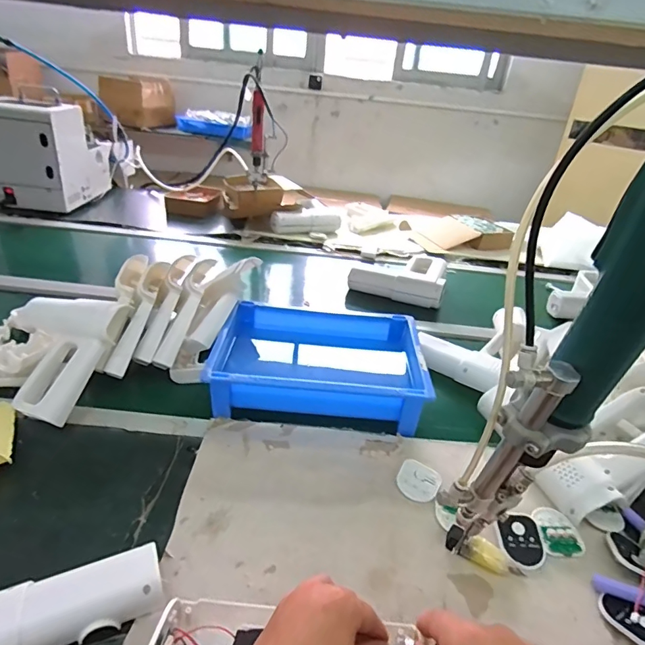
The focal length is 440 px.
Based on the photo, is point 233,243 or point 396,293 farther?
point 233,243

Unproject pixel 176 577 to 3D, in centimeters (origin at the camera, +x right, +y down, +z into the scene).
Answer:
(-14.1, 24.5, 42.4)

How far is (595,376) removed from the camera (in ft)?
0.748

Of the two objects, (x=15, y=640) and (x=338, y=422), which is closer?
(x=15, y=640)

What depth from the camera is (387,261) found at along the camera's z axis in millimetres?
1212

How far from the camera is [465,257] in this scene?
1.307 meters

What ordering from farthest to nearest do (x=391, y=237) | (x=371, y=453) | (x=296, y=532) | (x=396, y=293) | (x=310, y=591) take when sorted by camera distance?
(x=391, y=237) → (x=396, y=293) → (x=371, y=453) → (x=296, y=532) → (x=310, y=591)

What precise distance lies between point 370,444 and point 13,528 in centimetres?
41.3

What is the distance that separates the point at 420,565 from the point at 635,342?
13.40 inches

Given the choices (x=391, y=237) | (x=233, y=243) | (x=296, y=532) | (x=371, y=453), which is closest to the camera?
(x=296, y=532)

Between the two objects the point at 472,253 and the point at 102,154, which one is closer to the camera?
the point at 472,253

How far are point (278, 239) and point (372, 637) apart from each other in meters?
1.084

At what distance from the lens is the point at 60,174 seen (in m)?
1.229

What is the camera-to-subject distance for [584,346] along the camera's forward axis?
0.744 feet

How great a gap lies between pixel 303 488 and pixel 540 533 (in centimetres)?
27.2

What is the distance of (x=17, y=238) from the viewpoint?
131.2 centimetres

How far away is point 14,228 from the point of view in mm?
1294

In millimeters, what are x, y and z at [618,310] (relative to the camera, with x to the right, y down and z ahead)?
(142, -6, 212)

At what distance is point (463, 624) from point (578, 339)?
0.194 m

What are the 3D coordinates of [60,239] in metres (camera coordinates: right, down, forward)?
(-0.827, -0.260, 1.390)

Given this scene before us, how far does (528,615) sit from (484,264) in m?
0.978

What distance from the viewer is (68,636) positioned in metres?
0.361

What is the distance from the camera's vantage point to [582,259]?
128.8 centimetres
